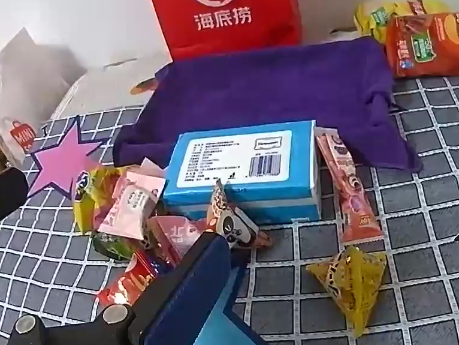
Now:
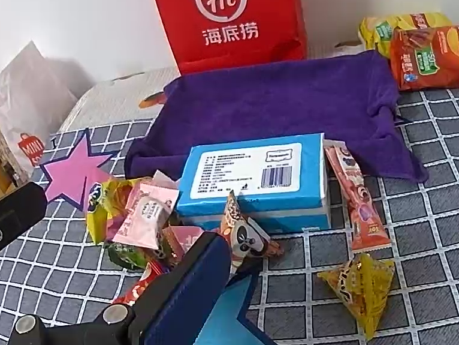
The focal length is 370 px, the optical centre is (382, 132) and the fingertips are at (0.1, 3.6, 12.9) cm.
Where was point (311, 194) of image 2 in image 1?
[300, 184]
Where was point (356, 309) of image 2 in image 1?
[345, 305]
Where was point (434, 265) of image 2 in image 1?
[427, 259]
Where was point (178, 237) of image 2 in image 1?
[163, 227]
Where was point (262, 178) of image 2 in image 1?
[250, 166]
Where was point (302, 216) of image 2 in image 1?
[291, 207]
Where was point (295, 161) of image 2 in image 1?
[285, 149]
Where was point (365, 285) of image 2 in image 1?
[354, 280]
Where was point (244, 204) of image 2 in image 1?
[231, 194]
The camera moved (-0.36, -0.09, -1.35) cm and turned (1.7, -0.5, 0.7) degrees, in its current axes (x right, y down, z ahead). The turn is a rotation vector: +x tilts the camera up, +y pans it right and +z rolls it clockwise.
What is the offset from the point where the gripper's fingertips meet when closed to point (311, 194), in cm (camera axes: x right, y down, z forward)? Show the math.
Same point in image 1: (300, 184)
Lens distortion: small
With the camera's turn undone = (300, 184) rotated by (-1.7, 0.5, -0.7) degrees = (304, 196)
Parallax in x = 304 - 311 = -7 px, too small to triangulate
Depth: about 32.7 cm
Right of the camera: about -6.4 cm
Down from the camera: about 5.7 cm
Offset = (right, down, depth) - fingertips = (-6.4, 5.7, 32.7) - (0.1, 3.6, 12.9) = (-6.5, 2.1, 19.8) cm
Between the fingers? no
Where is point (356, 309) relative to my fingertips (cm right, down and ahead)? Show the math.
Same point in image 1: (345, 305)
Lens distortion: too large to triangulate
Depth: about 26.5 cm
Right of the camera: about -2.0 cm
Down from the camera: about 13.9 cm
Offset = (right, down, depth) - fingertips = (-2.0, 13.9, 26.5) - (0.1, 3.6, 12.9) = (-2.1, 10.3, 13.6) cm
Between the fingers? no
